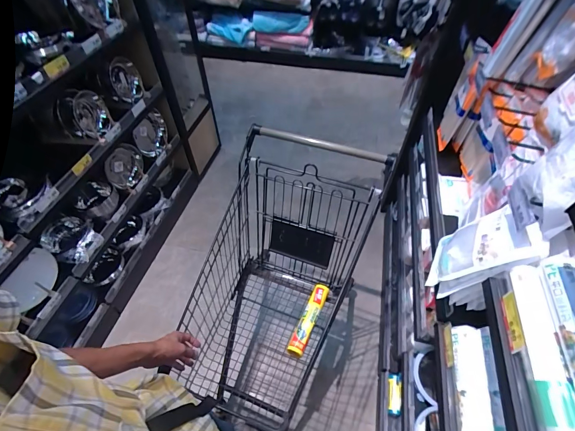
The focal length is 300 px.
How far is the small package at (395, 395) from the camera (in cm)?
113.1
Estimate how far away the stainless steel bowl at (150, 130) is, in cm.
154.8
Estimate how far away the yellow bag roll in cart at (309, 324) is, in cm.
104.5
